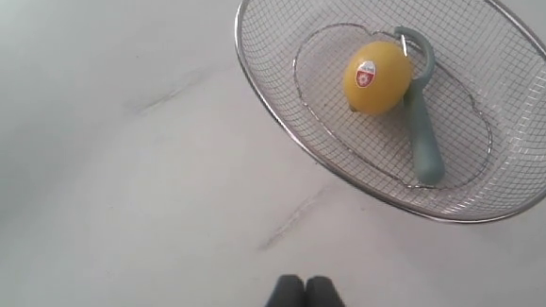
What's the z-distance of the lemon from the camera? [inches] Roughly 15.6 in
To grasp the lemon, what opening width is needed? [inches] Roughly 2.2 in
